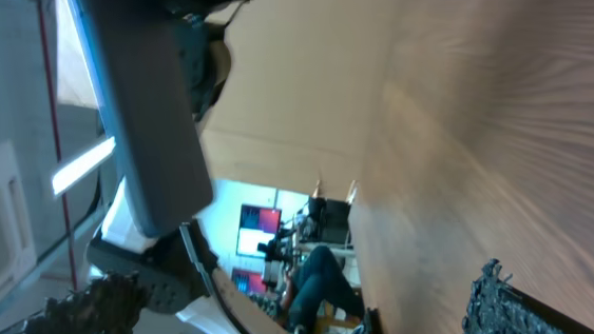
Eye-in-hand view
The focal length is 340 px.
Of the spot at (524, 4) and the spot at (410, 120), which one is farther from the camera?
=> spot at (410, 120)
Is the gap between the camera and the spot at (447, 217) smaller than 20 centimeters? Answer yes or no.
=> No.
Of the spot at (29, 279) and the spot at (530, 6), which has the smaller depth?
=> spot at (530, 6)
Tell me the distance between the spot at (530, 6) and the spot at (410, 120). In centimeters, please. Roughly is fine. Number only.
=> 27
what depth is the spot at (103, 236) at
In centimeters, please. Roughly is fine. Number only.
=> 37
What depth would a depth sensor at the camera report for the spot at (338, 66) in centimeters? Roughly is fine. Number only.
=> 88
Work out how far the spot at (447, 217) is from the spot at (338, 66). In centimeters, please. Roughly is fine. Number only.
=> 57
